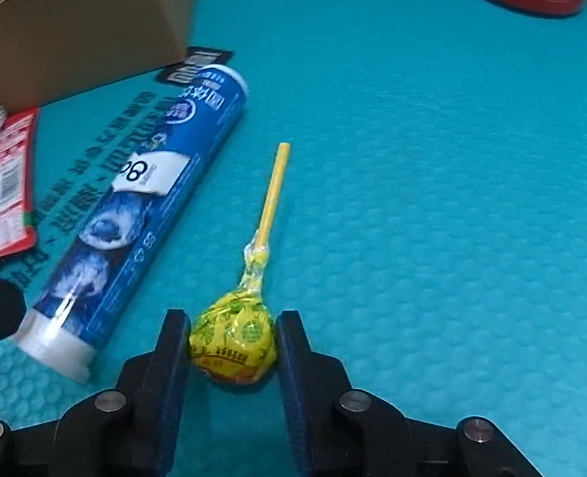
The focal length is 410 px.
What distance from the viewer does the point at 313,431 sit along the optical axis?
75 mm

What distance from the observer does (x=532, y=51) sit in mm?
188

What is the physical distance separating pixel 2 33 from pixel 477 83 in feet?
0.86

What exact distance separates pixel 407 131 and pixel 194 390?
132 mm

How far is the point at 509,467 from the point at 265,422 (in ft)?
0.25

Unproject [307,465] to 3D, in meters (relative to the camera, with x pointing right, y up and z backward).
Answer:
(0.004, -0.042, -0.069)

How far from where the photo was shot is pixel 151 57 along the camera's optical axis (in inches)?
8.54

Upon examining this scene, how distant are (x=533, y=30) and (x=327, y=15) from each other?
13.4 centimetres

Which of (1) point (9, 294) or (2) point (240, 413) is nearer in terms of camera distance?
(1) point (9, 294)

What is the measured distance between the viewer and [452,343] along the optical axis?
0.12m

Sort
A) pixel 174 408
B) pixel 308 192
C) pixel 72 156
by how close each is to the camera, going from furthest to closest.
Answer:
pixel 72 156 → pixel 308 192 → pixel 174 408

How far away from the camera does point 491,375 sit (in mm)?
111

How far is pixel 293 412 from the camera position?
84 mm

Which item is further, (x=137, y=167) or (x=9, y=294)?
(x=137, y=167)

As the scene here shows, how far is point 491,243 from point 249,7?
0.22 m

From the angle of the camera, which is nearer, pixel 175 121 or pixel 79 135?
pixel 175 121

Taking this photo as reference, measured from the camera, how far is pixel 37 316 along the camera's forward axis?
11.3cm

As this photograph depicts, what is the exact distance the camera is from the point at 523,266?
0.13 metres

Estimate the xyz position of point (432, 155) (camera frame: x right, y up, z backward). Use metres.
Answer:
(0.058, 0.033, -0.160)

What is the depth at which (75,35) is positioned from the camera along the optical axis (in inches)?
7.46

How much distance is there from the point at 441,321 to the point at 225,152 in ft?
0.38

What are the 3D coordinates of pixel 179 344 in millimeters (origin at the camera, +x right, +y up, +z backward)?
(-28, -27, -98)

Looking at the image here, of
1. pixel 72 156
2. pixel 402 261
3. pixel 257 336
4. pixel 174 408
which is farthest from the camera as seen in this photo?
pixel 72 156
